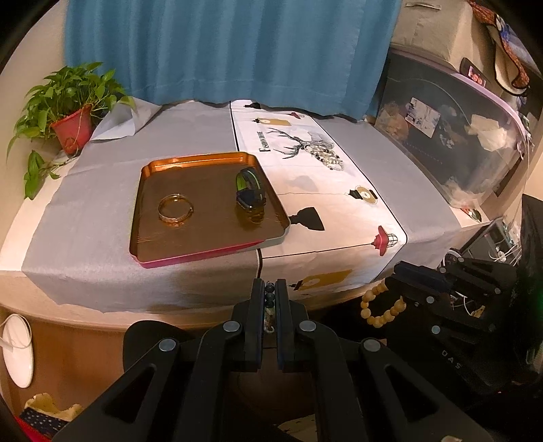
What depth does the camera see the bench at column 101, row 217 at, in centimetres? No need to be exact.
approx. 29 cm

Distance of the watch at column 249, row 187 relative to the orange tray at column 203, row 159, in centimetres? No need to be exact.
approx. 18 cm

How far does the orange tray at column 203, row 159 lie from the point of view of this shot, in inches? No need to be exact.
approx. 17 in

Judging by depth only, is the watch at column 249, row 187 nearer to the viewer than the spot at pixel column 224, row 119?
yep

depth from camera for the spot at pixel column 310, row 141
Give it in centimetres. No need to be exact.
approx. 58 cm

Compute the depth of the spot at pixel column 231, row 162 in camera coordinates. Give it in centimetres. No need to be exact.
approx. 44 cm

